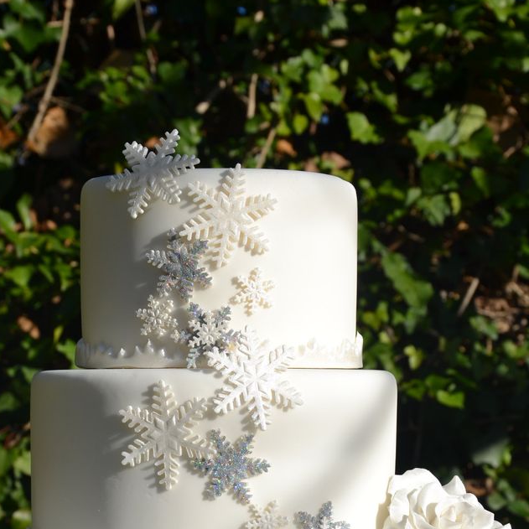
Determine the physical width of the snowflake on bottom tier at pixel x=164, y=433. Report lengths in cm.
5.5

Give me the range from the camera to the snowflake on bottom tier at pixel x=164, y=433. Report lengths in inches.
37.0

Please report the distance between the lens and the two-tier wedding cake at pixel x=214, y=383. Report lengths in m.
0.939

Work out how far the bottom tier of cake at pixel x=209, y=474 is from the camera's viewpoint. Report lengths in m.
0.940

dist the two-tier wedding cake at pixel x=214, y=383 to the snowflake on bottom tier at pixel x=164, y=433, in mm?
39

